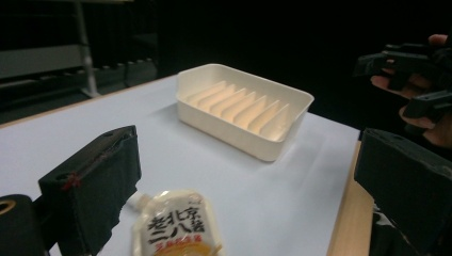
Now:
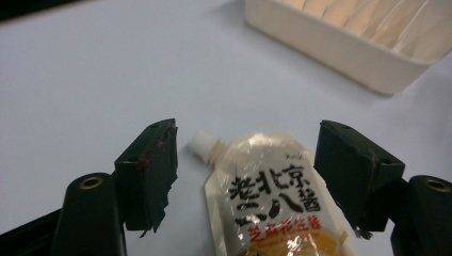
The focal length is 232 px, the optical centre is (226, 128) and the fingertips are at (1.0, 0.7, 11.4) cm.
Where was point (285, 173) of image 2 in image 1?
[185, 211]
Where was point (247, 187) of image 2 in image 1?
[160, 222]
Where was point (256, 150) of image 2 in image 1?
[169, 200]
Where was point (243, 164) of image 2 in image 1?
[160, 209]
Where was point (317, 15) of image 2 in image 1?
[217, 115]
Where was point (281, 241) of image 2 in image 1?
[174, 249]
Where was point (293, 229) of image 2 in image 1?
[183, 242]
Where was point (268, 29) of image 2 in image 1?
[192, 123]
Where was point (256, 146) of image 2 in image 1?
[170, 197]
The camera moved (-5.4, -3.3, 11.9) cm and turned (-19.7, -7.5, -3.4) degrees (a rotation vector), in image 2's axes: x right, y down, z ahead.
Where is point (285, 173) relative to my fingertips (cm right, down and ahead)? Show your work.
Match in image 1: (185, 211)
Lens distortion: small
Without the rotation = (185, 211) rotated by (19.7, 7.5, 3.4) degrees = (215, 126)
Disparity in x = 215 - 285 = -70 px
Pixels from centre = 215 - 226 = -11 px
Depth = (focal length * move right - pixels from centre * move ahead) / disparity = (232 * (-5.4) - (-11) * 11.9) / (-70) = (-1252.8 - (-130.9)) / (-70) = -1121.9 / (-70) = 16.0 cm
Right of the camera = (x - centre x) * depth / focal length = (285 - 226) * 16.0 / 232 = 4.1 cm
Down from the camera = (y - centre y) * depth / focal length = (173 - 128) * 16.0 / 232 = 3.1 cm
Offset = (right, down, depth) - fingertips = (4.1, 3.1, 16.0) - (1.0, 0.7, 11.4) = (3.1, 2.4, 4.6) cm
Would the fingertips close on that exact spot? no
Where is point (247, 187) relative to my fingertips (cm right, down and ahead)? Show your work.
Match in image 1: (160, 222)
Lens distortion: small
Without the rotation = (160, 222) rotated by (19.7, 7.5, 3.4) degrees = (193, 133)
Disparity in x = 193 - 247 = -54 px
Pixels from centre = 193 - 226 = -33 px
Depth = (focal length * move right - pixels from centre * move ahead) / disparity = (232 * (-5.4) - (-33) * 11.9) / (-54) = (-1252.8 - (-392.7)) / (-54) = -860.1 / (-54) = 15.9 cm
Right of the camera = (x - centre x) * depth / focal length = (247 - 226) * 15.9 / 232 = 1.4 cm
Down from the camera = (y - centre y) * depth / focal length = (187 - 128) * 15.9 / 232 = 4.0 cm
Offset = (right, down, depth) - fingertips = (1.4, 4.0, 15.9) - (1.0, 0.7, 11.4) = (0.4, 3.3, 4.5) cm
Would the fingertips close on that exact spot? no
